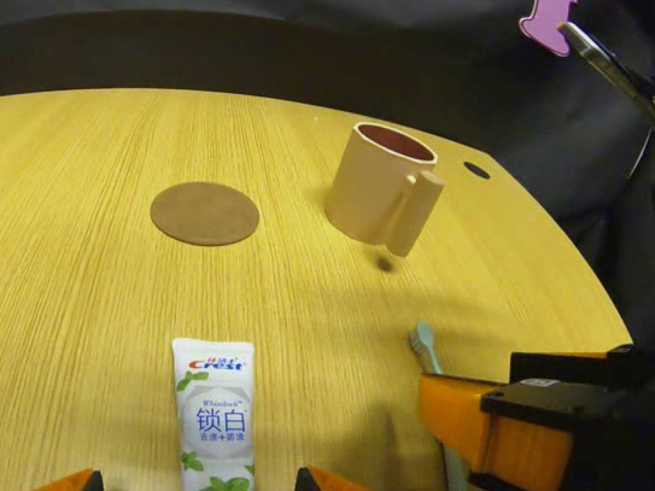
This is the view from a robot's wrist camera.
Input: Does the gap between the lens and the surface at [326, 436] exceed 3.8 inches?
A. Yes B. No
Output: A
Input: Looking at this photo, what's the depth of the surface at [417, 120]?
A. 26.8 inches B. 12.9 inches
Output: A
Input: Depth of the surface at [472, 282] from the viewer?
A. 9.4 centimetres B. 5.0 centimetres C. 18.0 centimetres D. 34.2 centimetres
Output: D
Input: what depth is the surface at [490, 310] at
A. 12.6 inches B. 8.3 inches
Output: A
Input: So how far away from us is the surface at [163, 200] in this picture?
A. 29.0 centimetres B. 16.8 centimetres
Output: A
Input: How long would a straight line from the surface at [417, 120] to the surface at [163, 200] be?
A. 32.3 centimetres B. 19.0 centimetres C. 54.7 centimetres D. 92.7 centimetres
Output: C
